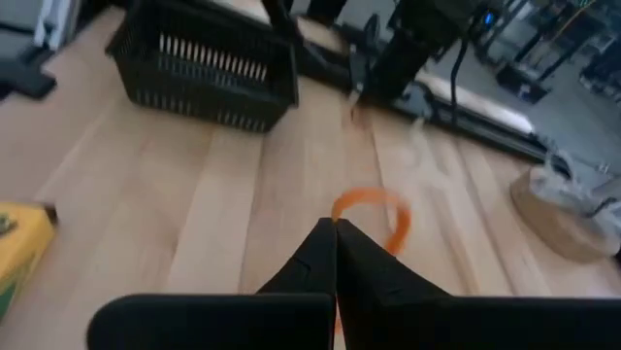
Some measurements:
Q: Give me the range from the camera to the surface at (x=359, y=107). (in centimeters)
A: It's roughly 43.2 cm from the lens.
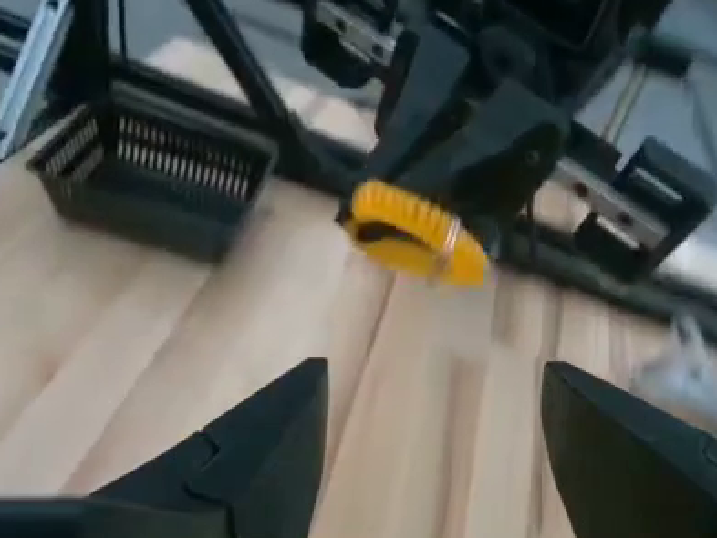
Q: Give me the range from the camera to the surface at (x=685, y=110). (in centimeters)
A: It's roughly 343.9 cm from the lens.
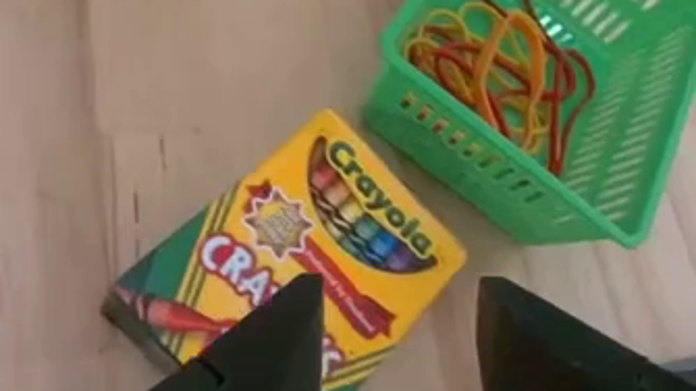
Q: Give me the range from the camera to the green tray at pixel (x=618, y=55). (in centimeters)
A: It's roughly 33.0 cm from the lens.
